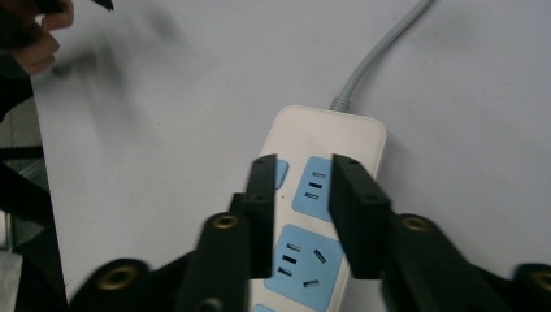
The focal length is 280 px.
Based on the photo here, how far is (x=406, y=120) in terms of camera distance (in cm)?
19.1

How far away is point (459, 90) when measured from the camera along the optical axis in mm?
188

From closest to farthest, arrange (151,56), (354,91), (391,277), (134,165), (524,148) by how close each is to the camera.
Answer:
1. (391,277)
2. (524,148)
3. (354,91)
4. (134,165)
5. (151,56)

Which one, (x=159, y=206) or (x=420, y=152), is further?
(x=159, y=206)

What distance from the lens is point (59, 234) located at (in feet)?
0.766

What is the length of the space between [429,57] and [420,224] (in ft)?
0.592

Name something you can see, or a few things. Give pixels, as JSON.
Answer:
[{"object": "cord-end socket", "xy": [315, 186]}]

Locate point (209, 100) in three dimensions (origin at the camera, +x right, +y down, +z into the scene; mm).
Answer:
(-58, -49, 250)

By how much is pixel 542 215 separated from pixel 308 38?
0.660ft

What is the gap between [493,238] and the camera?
0.148 m

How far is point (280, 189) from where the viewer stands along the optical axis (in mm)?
164

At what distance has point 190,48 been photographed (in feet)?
0.950

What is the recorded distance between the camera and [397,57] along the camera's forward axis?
21.4 centimetres

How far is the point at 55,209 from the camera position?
0.246 meters

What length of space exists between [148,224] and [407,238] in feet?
0.652

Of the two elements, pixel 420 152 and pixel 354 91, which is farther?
pixel 354 91

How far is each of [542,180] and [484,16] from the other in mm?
128

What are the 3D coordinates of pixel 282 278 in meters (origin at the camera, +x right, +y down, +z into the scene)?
(0.004, 0.062, 0.142)
